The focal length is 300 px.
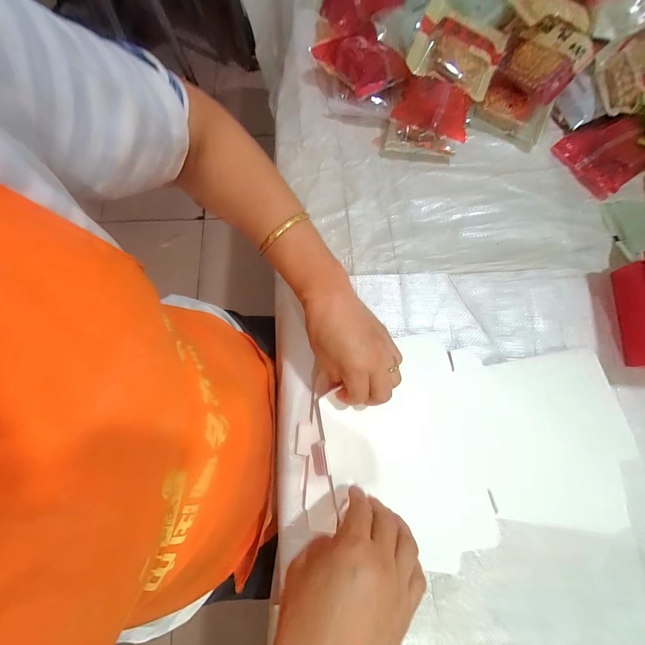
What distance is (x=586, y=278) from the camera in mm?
398

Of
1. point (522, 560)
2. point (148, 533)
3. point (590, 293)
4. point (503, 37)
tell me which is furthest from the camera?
point (503, 37)

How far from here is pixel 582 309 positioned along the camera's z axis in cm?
38.7

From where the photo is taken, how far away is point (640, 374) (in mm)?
372

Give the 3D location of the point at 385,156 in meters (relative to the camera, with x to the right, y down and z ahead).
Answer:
(0.097, -0.257, 0.470)

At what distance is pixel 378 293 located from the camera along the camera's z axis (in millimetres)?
409

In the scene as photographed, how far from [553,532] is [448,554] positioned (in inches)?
4.55

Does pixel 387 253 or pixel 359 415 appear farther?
pixel 387 253

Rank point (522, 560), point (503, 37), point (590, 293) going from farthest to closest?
point (503, 37)
point (590, 293)
point (522, 560)

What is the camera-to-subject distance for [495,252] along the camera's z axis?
1.371ft

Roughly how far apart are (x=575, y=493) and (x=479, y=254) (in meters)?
0.300

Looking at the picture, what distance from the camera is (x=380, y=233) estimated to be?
43.9 cm

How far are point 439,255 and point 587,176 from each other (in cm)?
24.4

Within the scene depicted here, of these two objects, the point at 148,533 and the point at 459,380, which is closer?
the point at 148,533

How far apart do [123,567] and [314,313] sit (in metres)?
0.220

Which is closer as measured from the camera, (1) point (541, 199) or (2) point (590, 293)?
(2) point (590, 293)

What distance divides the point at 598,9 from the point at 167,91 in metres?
0.560

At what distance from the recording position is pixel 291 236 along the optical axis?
0.953 ft

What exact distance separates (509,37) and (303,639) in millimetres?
711

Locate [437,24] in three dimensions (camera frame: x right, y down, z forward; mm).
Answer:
(161, -415, 424)

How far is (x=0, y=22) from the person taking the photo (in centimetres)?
14.5

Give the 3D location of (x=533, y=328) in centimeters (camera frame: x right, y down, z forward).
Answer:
(26.8, 0.8, 38.7)

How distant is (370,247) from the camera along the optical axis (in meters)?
0.433
